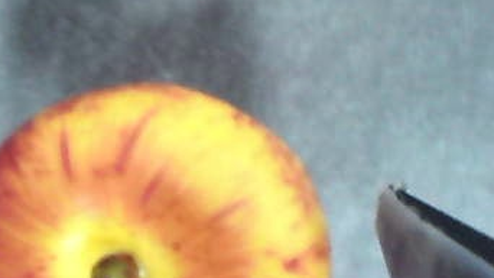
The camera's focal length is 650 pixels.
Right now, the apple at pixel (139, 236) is 2.5 cm from the gripper tips.
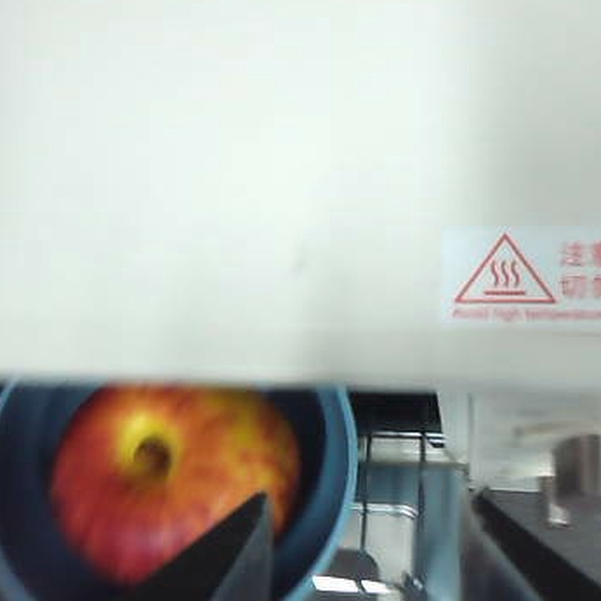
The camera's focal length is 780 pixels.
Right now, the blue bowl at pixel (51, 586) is 14.1 cm from the gripper tips.
